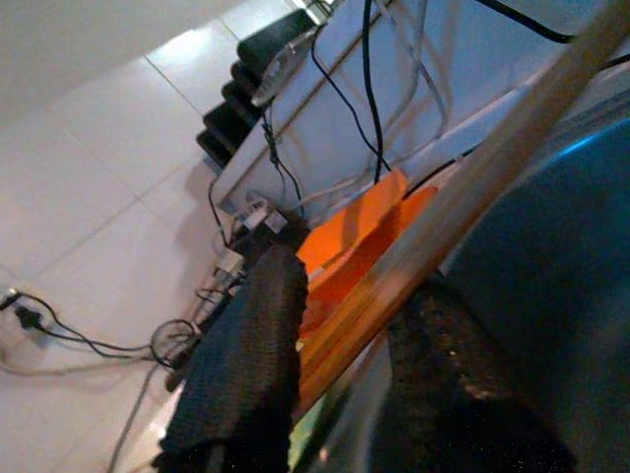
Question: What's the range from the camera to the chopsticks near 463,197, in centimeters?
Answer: About 8.4 cm

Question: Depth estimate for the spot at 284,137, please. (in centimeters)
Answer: About 65.7 cm

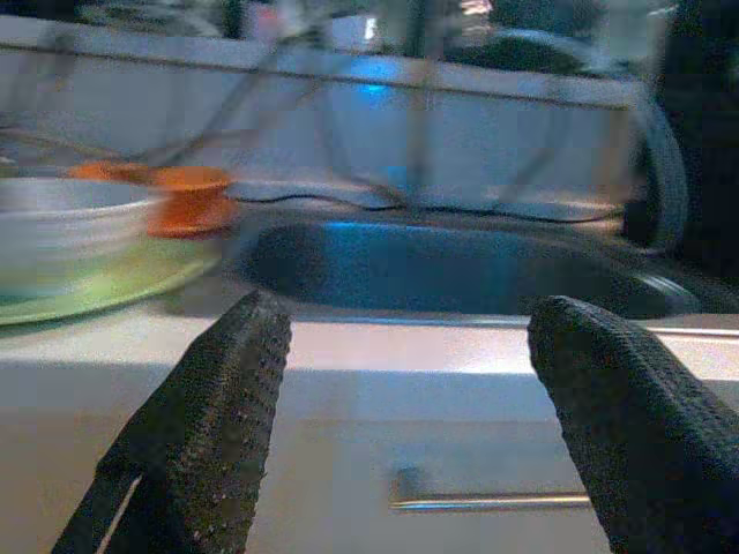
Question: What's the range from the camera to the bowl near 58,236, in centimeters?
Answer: About 28.8 cm

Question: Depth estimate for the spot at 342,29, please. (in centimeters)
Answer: About 65.0 cm

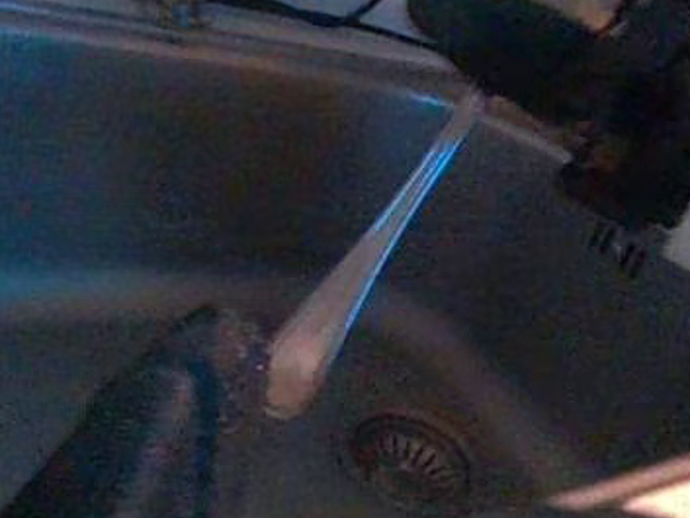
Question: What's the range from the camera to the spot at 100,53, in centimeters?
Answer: About 44.5 cm

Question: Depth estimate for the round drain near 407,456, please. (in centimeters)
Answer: About 50.2 cm

